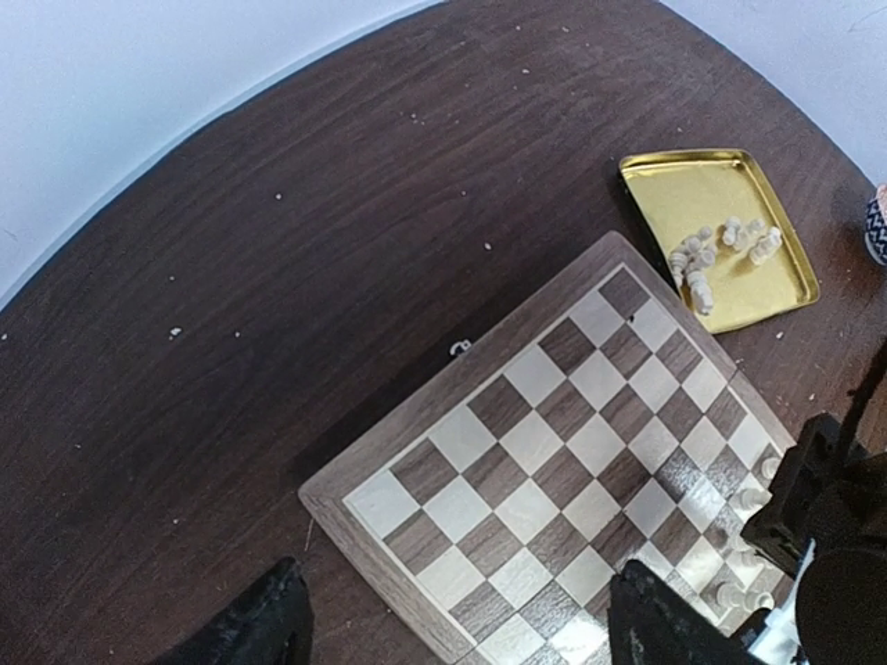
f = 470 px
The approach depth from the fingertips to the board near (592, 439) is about 6.8 inches.
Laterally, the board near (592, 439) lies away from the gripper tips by 3.3 inches right.
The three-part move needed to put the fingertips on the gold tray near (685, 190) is 8.3 inches right, 2.4 inches up and 13.9 inches forward.
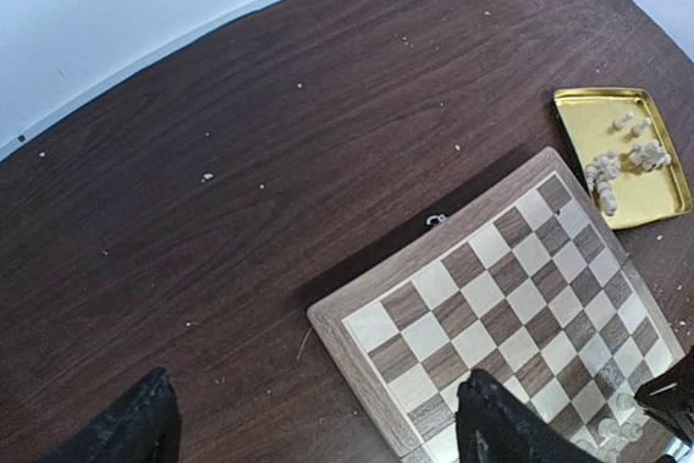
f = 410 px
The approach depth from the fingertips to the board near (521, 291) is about 7.4 inches.
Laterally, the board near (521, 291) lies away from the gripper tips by 6.9 inches right.
